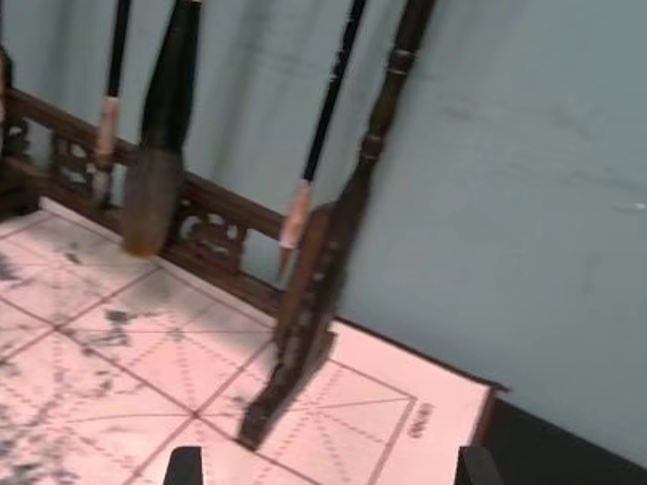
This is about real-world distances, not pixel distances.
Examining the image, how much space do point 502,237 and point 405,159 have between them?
7.9cm

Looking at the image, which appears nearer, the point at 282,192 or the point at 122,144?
the point at 122,144

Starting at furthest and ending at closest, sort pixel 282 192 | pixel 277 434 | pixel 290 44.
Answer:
1. pixel 282 192
2. pixel 290 44
3. pixel 277 434

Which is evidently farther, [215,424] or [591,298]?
[591,298]

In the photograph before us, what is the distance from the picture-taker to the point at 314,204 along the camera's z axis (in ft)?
1.454

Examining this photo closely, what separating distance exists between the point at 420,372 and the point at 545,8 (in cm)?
23.2

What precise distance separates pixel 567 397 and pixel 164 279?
28.6 cm

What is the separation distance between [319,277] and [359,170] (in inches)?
2.25

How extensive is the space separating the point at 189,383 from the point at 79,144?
0.154 metres

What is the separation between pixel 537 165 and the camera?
0.383 metres

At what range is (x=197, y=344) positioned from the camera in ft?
1.267

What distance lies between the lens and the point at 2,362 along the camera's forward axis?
0.327m

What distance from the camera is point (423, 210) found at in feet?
1.372

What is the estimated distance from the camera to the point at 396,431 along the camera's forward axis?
36.4 centimetres

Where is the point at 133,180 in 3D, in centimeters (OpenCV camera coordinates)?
(-9.8, -3.2, 32.3)

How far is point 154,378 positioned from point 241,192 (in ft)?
0.537

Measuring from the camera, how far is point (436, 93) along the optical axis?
0.390 meters

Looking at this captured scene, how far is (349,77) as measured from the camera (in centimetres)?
40.5

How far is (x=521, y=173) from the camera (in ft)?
1.274

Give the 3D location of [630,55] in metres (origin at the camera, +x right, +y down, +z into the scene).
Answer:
(0.164, -0.100, 0.346)

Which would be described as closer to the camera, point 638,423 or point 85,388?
point 85,388

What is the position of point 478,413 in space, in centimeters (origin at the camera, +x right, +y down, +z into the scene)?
(9.6, 10.7, 39.4)

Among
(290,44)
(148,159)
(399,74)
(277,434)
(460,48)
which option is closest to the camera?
(399,74)
